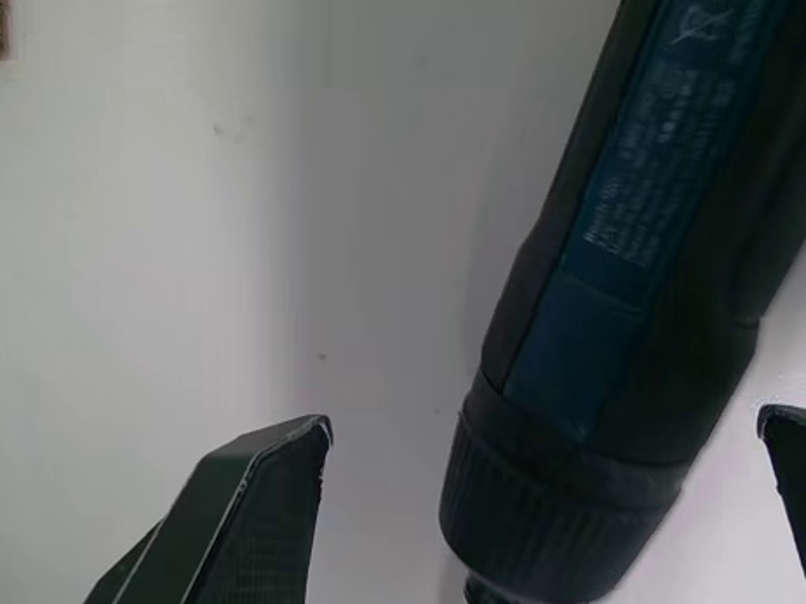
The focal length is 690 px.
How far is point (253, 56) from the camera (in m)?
0.130
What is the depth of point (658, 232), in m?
0.090
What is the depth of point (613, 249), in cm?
9.3
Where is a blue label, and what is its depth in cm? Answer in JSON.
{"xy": [686, 98], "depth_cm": 8.5}
